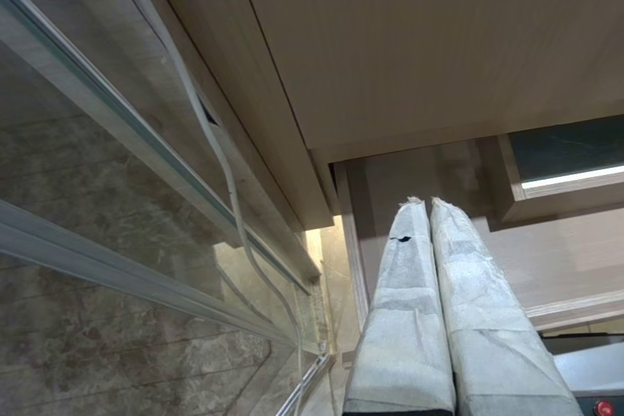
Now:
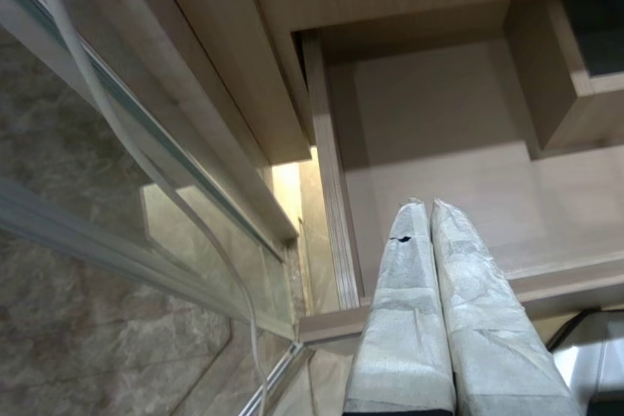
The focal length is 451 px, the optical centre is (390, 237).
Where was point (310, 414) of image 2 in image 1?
[331, 410]
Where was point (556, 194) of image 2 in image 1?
[506, 255]
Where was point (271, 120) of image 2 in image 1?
[310, 206]
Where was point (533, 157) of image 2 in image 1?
[491, 229]
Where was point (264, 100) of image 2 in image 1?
[308, 198]
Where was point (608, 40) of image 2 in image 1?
[548, 140]
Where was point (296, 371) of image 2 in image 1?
[320, 378]
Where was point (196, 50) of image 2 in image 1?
[277, 184]
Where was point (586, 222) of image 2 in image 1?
[527, 276]
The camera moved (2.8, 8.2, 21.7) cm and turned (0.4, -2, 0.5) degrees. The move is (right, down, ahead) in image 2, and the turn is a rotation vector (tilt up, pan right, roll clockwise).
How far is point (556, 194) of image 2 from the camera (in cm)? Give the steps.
Same point in image 1: (506, 255)
Lens distortion: small
Corrected for the turn = (506, 255) rotated by (-0.4, 2, -0.5) degrees = (523, 257)
Disparity in y = 257 - 194 = 63 px
Pixels from centre = 257 - 237 = 20 px
Depth = (focal length × move down - pixels from centre × move ahead) / disparity = (451 × 8.2 - 20 × 21.7) / 63 = (3698.2 - 434) / 63 = 3264.2 / 63 = 51.8 cm
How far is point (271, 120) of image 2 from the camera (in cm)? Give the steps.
Same point in image 1: (310, 206)
Lens distortion: small
Corrected for the turn = (310, 206) rotated by (-0.4, 2, -0.5) degrees = (326, 210)
Disparity in y = 210 - 120 = 90 px
Pixels from centre = 210 - 237 = -27 px
Depth = (focal length × move down - pixels from centre × move ahead) / disparity = (451 × 8.2 - (-27) × 21.7) / 90 = (3698.2 - (-585.9)) / 90 = 4284.1 / 90 = 47.6 cm
